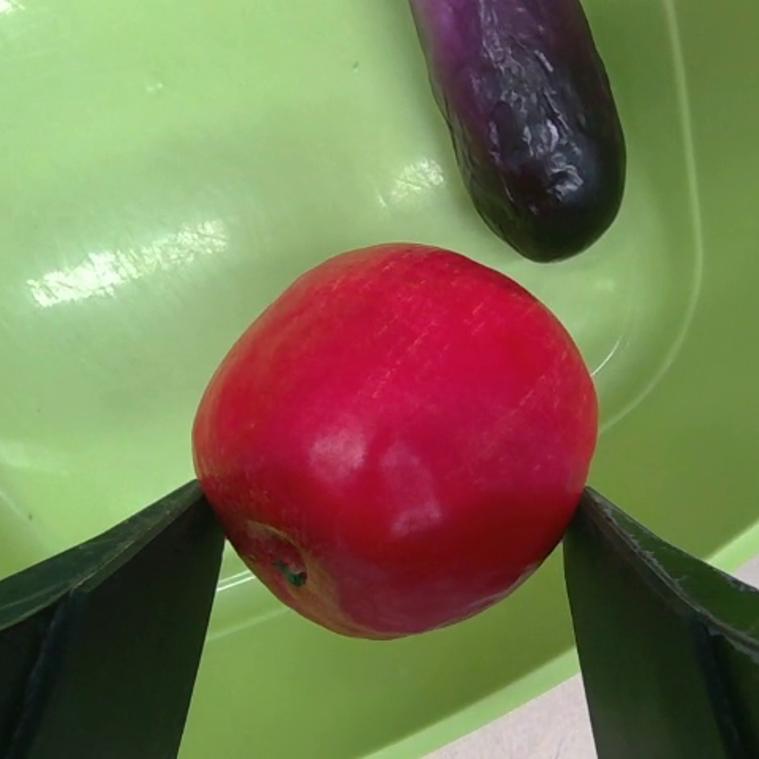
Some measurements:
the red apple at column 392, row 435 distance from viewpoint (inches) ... 4.3
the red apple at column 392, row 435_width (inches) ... 2.9
